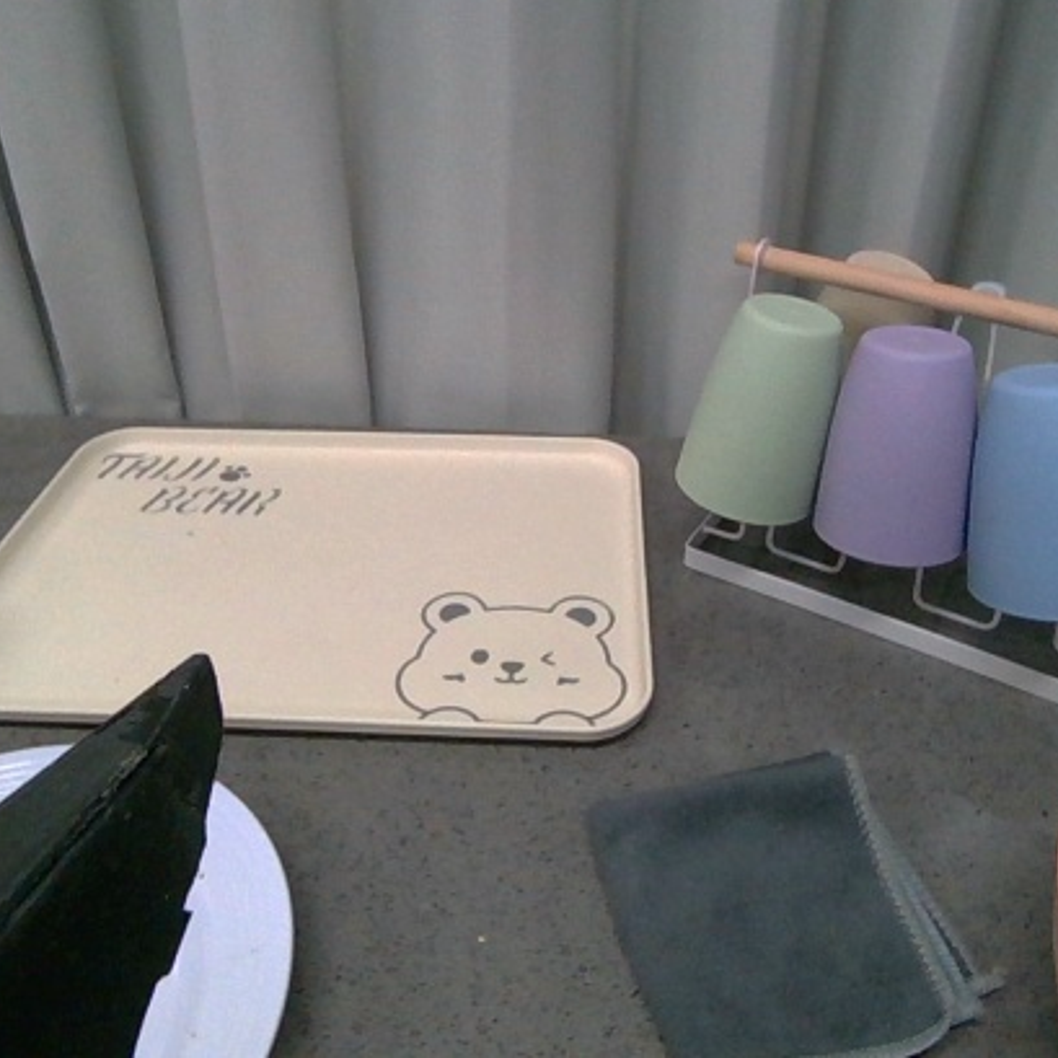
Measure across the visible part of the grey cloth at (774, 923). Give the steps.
Actual size: about 12.1 cm
Edges: (626, 956), (924, 891)
Size in the image = sqrt((924 - 626)^2 + (956 - 891)^2) = 305 px
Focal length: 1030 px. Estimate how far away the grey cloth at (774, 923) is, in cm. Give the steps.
Depth = focal length * actual size / size in the image = 1030 * 12.1 / 305 = 40.9 cm
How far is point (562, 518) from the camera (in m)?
0.648
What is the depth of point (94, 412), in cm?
76.5
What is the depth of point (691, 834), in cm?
42.8
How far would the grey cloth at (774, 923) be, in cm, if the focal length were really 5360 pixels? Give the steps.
Depth = focal length * actual size / size in the image = 5360 * 12.1 / 305 = 212.6 cm
